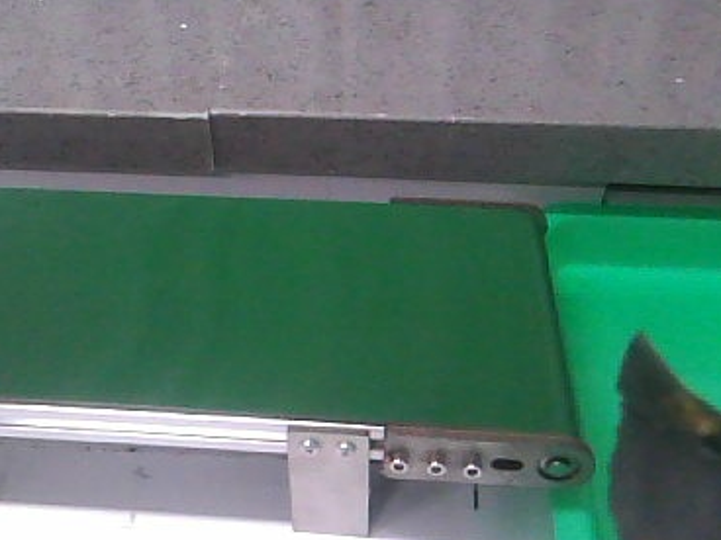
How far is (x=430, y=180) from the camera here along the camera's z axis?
55.4 centimetres

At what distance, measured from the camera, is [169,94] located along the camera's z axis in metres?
0.546

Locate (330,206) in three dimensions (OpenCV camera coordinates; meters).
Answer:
(-0.016, -0.033, 0.502)

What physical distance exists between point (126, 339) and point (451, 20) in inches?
12.62

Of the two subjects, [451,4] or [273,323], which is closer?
[273,323]

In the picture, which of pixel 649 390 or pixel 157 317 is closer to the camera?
pixel 649 390

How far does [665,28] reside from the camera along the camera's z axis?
0.616 metres

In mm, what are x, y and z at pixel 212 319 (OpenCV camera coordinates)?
(-67, 23, 438)

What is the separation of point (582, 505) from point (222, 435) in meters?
0.151

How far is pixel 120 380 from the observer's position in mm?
409

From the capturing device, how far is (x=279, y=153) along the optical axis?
0.546 meters

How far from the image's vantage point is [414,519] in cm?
44.9

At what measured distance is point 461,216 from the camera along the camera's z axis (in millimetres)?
500

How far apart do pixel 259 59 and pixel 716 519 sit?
517 millimetres

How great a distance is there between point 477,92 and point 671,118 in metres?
0.103

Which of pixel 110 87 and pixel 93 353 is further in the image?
pixel 110 87

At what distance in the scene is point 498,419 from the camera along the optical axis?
40.1 centimetres

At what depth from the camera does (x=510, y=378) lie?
1.373 ft

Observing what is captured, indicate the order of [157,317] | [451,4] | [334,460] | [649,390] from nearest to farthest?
[649,390], [334,460], [157,317], [451,4]

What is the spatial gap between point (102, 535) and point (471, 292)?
200 millimetres

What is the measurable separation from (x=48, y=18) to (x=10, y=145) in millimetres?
124

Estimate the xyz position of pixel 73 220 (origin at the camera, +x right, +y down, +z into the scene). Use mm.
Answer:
(-149, -25, 489)

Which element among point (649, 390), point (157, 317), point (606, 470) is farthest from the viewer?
point (606, 470)
